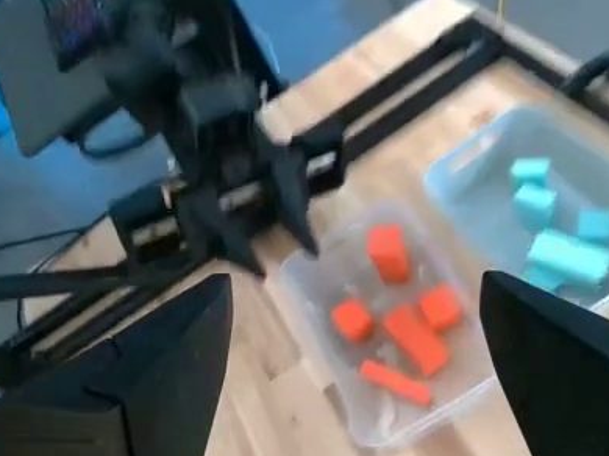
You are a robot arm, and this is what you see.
From the viewpoint of this photo, the red-orange rectangular block seen at 406,328 is 470 millimeters away.
From the image, the width of the cyan block seen at 566,256 is estimated at 36 millimeters.
The z-distance from the camera to the green block seen at 531,167 is 483 millimeters.
